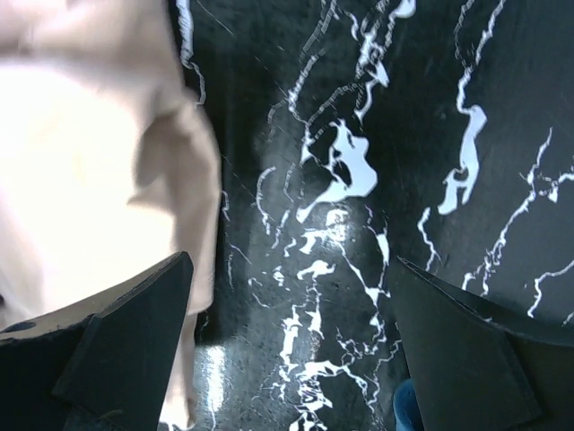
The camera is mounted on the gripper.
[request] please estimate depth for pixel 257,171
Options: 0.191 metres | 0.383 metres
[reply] 0.191 metres
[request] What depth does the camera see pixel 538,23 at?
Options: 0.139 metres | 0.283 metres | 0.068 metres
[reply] 0.139 metres
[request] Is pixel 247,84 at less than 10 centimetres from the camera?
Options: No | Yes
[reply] No
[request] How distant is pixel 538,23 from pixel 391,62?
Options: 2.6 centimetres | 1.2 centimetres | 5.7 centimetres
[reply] 5.7 centimetres
